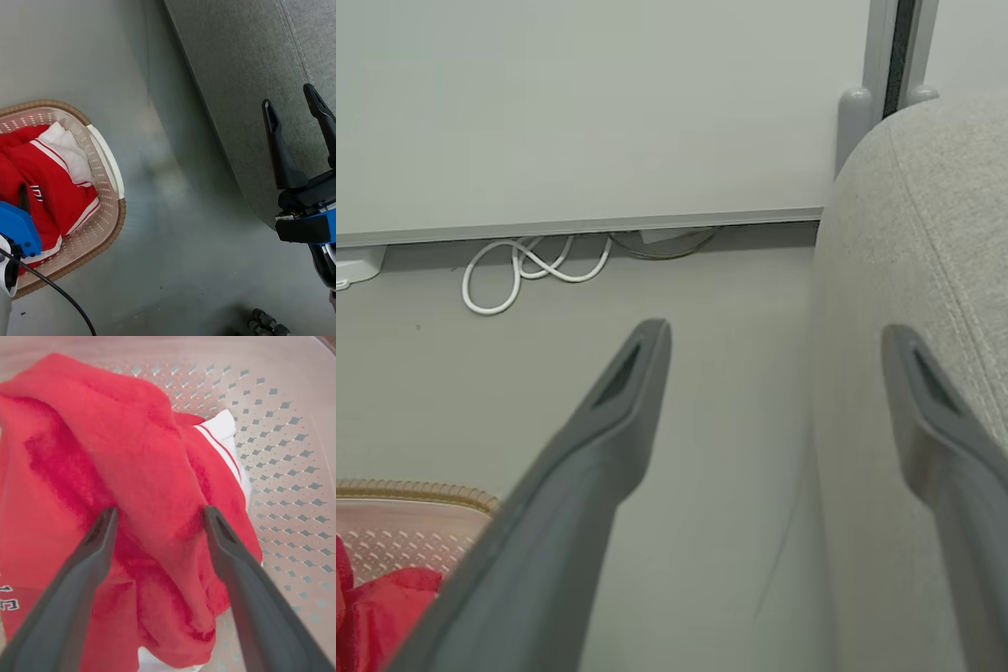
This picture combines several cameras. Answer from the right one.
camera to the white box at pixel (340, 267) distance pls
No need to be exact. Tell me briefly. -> Somewhere near 826 millimeters.
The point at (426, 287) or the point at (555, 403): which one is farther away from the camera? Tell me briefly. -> The point at (426, 287), by depth.
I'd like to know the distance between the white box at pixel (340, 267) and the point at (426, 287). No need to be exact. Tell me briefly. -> 123 millimeters or so.
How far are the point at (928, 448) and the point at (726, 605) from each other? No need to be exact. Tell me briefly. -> Approximately 431 millimeters.
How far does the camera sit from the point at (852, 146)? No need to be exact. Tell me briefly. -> Depth: 623 millimeters.
